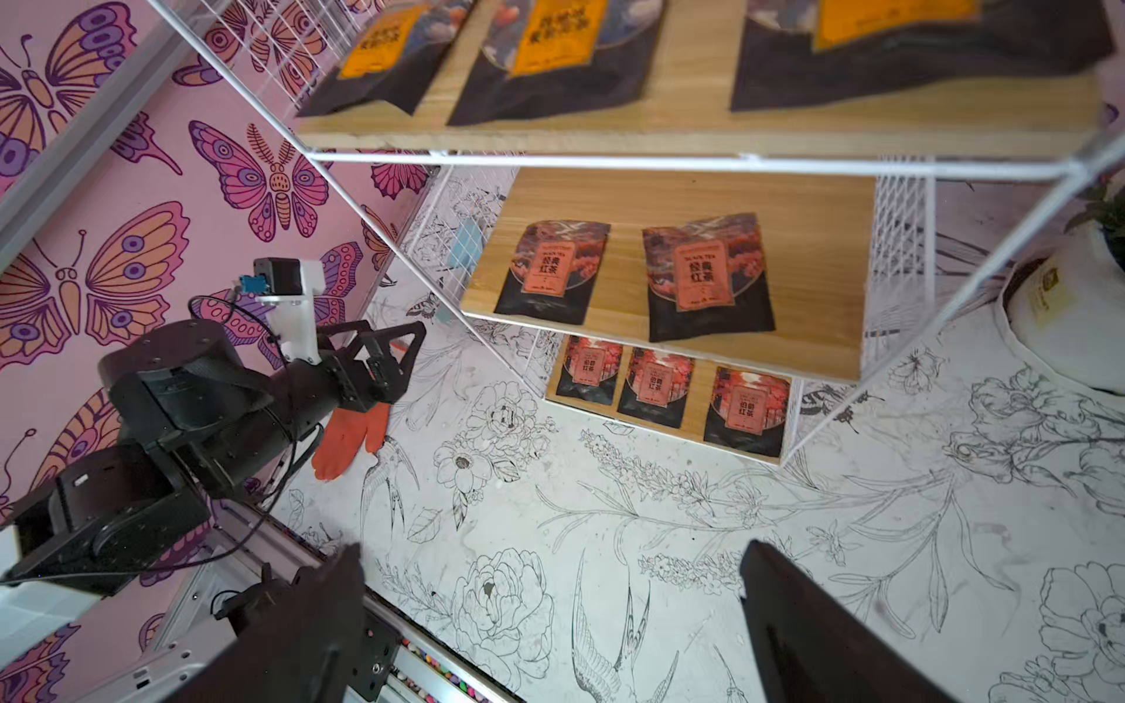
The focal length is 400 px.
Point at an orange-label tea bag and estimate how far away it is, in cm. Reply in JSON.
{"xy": [701, 259], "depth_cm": 28.6}
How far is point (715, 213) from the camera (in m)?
0.298
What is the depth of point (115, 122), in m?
0.459
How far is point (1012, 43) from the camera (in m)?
0.097
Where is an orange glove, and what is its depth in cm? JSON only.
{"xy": [349, 428], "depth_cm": 64.6}
